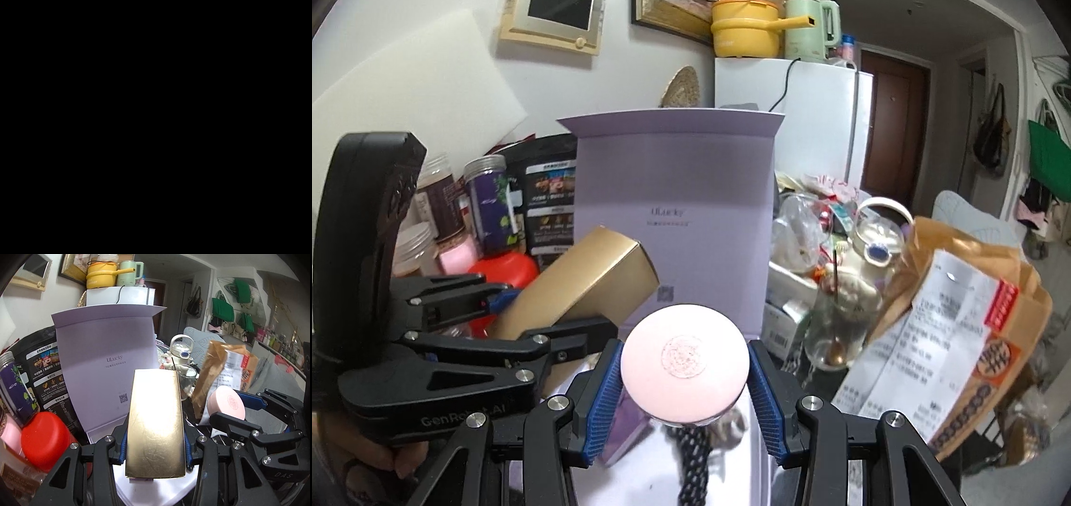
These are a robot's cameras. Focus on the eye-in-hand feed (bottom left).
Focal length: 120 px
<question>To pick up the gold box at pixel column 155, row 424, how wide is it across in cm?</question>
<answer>4.4</answer>
